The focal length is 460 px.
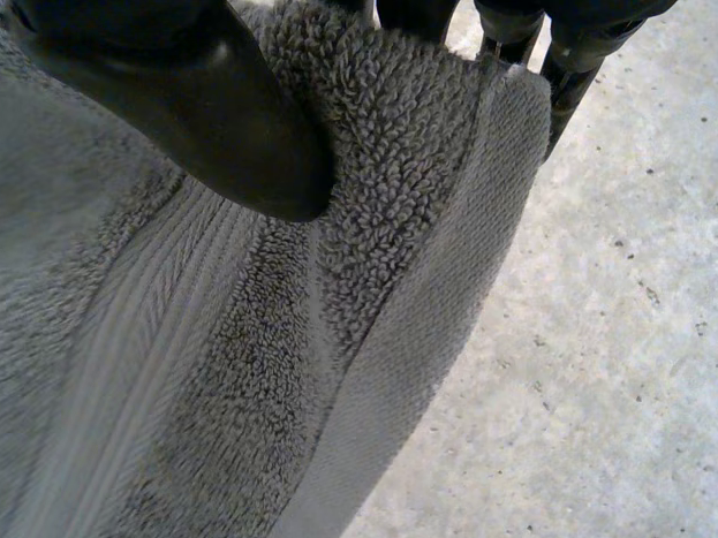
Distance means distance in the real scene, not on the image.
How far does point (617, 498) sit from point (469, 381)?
23.9 centimetres

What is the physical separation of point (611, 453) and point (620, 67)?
0.564 m

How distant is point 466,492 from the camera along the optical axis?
558 mm

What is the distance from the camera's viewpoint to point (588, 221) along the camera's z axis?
2.126 feet

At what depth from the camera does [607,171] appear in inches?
26.10

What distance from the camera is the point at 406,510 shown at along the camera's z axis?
542mm

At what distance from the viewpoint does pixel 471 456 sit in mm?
567

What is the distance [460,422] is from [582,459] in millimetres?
171

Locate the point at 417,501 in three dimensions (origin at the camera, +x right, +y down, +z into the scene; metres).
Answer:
(0.070, 0.280, 0.547)

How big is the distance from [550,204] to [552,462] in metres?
0.348

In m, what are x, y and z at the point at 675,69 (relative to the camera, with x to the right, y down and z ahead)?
(0.486, -0.306, 0.693)

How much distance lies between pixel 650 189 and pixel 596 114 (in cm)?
13.6

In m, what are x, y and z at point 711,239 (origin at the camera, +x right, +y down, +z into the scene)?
(0.504, -0.043, 0.650)

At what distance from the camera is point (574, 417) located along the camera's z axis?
1.964 feet

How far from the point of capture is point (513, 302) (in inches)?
24.46

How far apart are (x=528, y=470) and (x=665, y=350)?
252 mm

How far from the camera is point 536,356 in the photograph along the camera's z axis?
60.9 centimetres

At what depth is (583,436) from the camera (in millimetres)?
595
